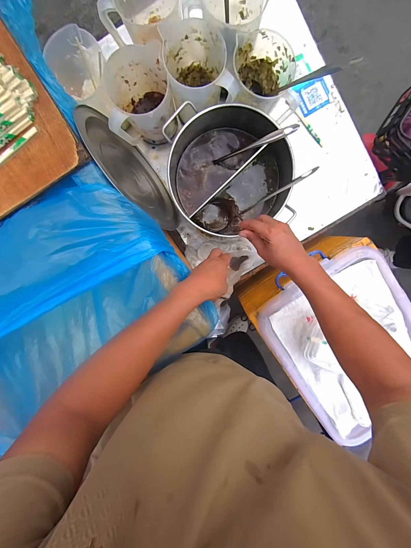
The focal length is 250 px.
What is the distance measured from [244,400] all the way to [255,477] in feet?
0.341

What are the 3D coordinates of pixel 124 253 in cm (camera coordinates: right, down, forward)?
(-14.7, -3.9, 45.3)

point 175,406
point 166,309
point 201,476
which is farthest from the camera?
point 166,309

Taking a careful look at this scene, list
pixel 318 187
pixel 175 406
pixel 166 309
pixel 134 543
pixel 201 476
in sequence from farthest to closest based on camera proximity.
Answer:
pixel 318 187
pixel 166 309
pixel 175 406
pixel 201 476
pixel 134 543

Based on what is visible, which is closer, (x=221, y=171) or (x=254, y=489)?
(x=254, y=489)

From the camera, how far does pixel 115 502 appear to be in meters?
0.203

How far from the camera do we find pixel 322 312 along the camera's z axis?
16.93 inches

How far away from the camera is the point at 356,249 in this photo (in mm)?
609

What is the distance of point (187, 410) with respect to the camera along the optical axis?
0.325m

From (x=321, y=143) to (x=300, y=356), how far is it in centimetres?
62.3

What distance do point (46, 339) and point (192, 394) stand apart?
1.258ft

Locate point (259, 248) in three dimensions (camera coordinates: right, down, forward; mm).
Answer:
(111, -54, 496)

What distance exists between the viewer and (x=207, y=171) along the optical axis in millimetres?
681

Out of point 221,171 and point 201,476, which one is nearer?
point 201,476

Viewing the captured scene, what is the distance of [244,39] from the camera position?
0.524 meters

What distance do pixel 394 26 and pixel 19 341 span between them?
2179 millimetres

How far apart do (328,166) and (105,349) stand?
0.772m

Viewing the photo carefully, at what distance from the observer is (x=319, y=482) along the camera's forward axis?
238 millimetres

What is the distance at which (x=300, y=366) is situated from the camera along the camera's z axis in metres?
0.668

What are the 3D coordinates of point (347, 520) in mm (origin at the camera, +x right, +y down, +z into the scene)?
(119, 205, 207)

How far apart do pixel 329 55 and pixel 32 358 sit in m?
1.898

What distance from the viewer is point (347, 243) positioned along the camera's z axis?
65.4 centimetres
